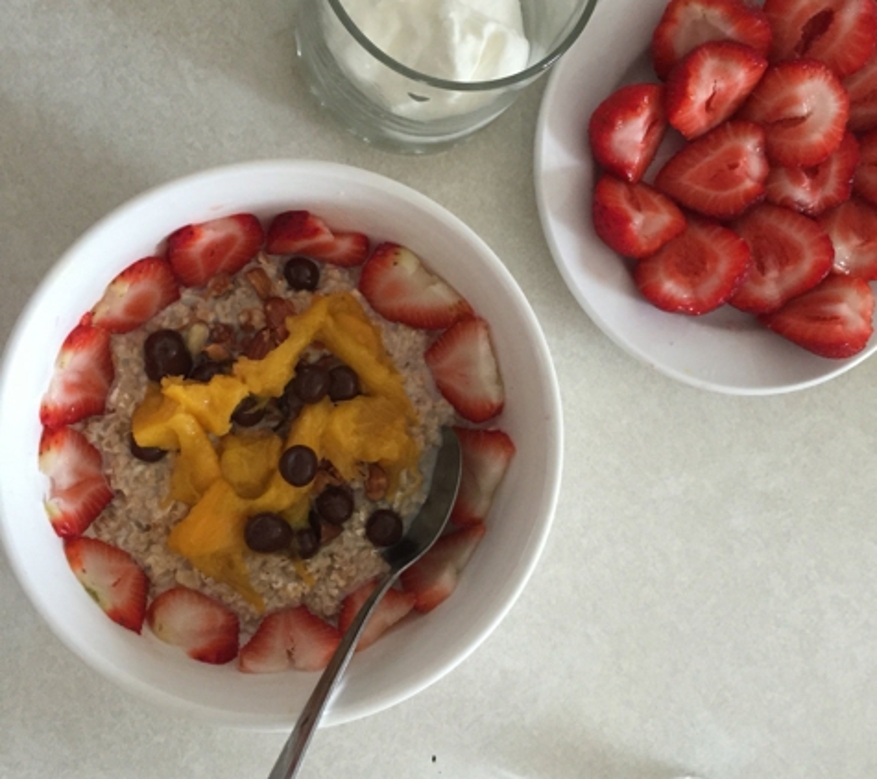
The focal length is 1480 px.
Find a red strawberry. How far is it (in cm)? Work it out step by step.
Location: (695, 270)
Edges: (643, 294), (744, 244)
Size in pixels = sqrt((744 - 643)^2 + (294 - 244)^2) = 113 px
Real size ≈ 3.4 cm
Depth = focal length * real size / size in pixels = 1480 * 3.4 / 113 = 44.5 cm
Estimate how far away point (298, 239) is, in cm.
40.5
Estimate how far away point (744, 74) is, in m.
0.441
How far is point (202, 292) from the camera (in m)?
0.414
